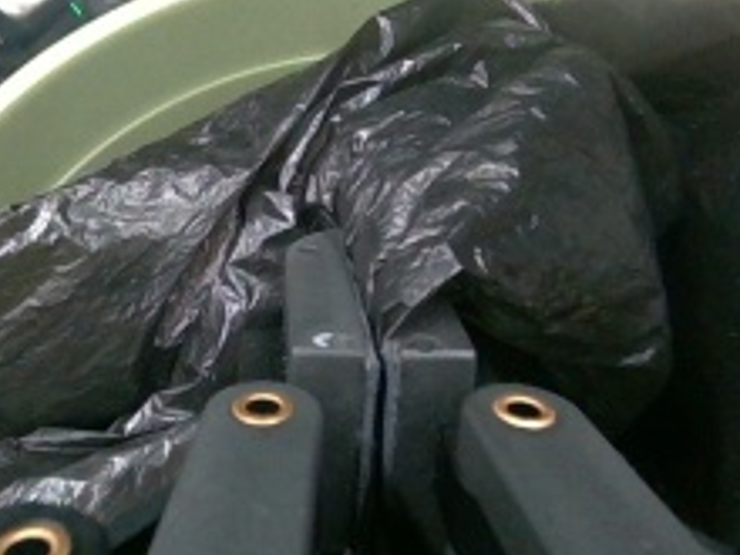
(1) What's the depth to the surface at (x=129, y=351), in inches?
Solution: 4.6
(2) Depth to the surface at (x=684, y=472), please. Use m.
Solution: 0.121
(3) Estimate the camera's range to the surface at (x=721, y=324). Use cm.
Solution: 11.4
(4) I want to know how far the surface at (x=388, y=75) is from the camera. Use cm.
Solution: 12.8
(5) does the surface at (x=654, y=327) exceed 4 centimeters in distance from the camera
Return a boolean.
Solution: true
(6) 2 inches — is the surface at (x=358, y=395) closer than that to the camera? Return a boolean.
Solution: false
